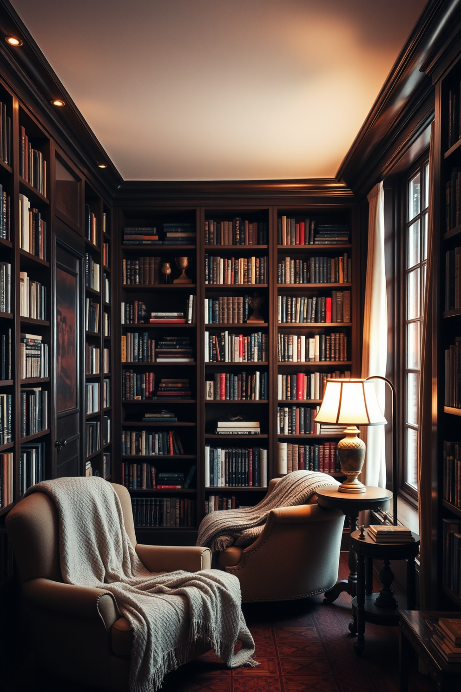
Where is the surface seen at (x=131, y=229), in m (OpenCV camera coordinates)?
(-0.81, -0.96, 4.54)

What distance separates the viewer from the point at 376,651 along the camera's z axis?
8.95ft

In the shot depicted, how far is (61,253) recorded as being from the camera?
10.6ft

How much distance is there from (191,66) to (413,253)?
1864 millimetres

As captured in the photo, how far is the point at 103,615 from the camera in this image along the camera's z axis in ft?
7.08

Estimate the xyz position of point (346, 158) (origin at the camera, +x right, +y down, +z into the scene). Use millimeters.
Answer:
(817, -1316, 3863)

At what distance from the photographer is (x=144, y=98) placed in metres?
2.97

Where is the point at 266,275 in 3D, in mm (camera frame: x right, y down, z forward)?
(297, -578, 4488)

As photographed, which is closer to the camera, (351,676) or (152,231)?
(351,676)

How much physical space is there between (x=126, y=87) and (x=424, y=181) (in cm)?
184

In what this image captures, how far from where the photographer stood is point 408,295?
3.72m

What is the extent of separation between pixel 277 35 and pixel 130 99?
0.96 metres

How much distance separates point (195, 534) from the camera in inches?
175

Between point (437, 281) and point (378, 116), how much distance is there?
48.3 inches

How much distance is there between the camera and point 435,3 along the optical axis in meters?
2.13

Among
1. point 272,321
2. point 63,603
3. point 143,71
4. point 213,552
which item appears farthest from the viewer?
point 272,321

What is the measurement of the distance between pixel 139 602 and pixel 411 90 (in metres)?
2.71

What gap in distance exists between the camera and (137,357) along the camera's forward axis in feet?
14.9

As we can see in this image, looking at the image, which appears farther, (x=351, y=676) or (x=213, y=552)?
(x=213, y=552)

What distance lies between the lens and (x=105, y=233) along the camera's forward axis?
4.38 meters

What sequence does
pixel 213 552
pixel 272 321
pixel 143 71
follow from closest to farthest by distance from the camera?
1. pixel 143 71
2. pixel 213 552
3. pixel 272 321

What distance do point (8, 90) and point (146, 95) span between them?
0.74m

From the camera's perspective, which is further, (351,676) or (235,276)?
(235,276)
